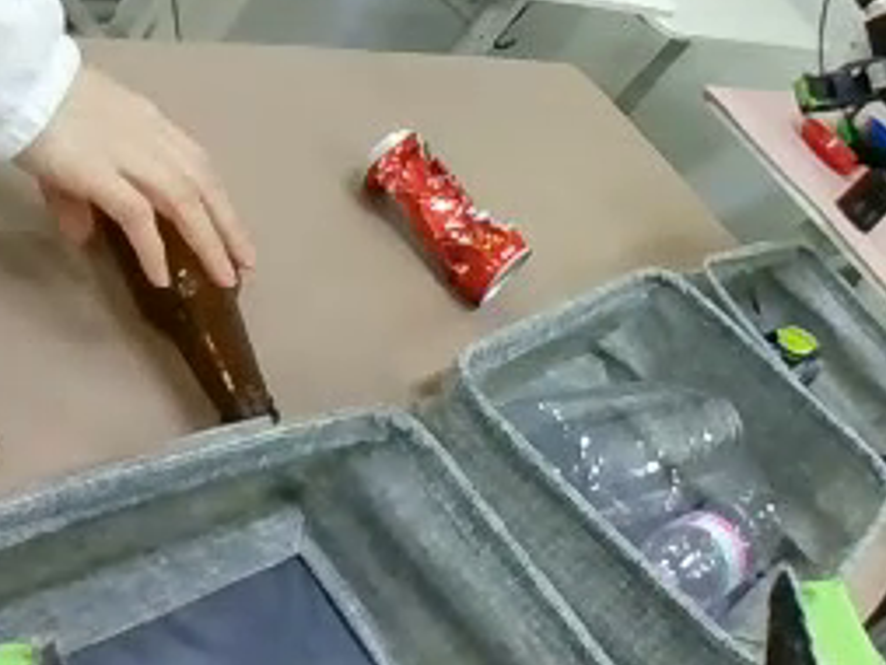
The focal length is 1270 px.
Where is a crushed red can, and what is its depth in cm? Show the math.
Location: (474, 250)
Edges: (375, 149), (504, 278)
Span in pixels = sqrt((504 - 375)^2 + (278 - 149)^2) = 182 px
Real span: about 12.1 cm
Distance = focal length * real span / span in pixels = 1270 * 12.1 / 182 = 84.4 cm
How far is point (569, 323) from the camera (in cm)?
73.8
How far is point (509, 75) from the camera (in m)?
1.163
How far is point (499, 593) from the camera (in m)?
0.546
